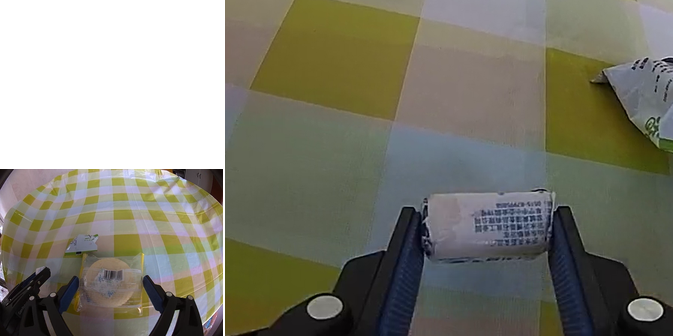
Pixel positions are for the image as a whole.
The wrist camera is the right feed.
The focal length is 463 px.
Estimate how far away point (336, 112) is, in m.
0.16
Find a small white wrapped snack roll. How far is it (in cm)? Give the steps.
Pixel: (489, 225)
Edges: (426, 229), (551, 223)
Size in the image = sqrt((551 - 426)**2 + (229 - 223)**2) = 125 px
True size ~ 3.1 cm
Depth = focal length * true size / size in the image = 463 * 3.1 / 125 = 11.5 cm
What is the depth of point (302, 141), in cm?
15.0
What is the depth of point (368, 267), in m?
0.09
